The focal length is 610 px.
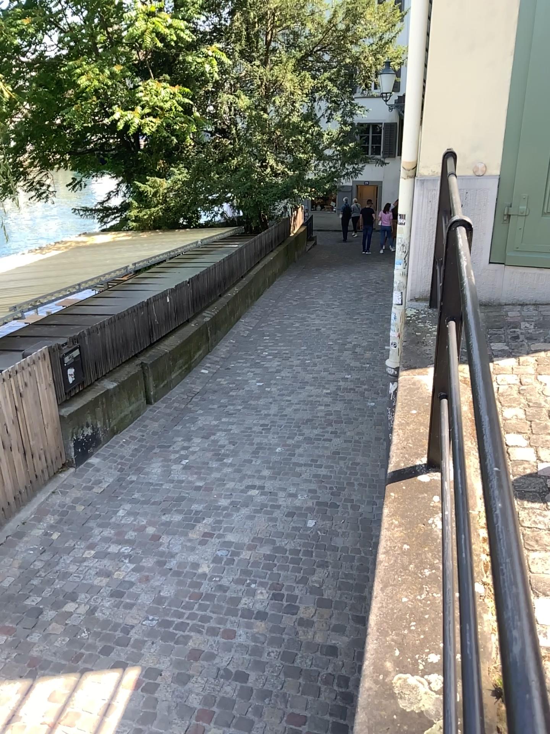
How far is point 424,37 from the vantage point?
351 cm

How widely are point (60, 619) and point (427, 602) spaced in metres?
3.02

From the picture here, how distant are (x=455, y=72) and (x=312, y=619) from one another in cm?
343

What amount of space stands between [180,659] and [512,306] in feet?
9.48

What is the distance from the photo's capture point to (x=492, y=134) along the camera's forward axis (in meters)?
3.55

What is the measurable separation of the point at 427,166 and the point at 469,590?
3.17m

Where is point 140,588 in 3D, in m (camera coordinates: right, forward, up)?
(-0.95, 4.25, -1.55)

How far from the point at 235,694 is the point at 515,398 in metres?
2.20

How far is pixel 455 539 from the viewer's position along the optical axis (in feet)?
3.80

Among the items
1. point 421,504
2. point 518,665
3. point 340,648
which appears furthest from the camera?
point 340,648

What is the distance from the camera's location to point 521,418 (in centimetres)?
262

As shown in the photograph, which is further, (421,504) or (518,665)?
(421,504)

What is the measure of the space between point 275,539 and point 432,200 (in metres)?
2.76

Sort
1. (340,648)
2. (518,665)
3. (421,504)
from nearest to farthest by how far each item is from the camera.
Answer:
(518,665) < (421,504) < (340,648)

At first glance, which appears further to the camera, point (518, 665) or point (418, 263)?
point (418, 263)

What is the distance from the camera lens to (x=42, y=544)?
191 inches

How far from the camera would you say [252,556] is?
4.56 meters

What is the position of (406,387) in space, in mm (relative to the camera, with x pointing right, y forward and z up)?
(622, 2908, -106)

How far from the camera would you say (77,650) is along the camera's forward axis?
3.69m

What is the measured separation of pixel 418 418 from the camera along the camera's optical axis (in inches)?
105

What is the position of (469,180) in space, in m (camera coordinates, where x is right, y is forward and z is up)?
(1.16, 3.65, 1.10)

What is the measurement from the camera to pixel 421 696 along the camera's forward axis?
1.51 metres
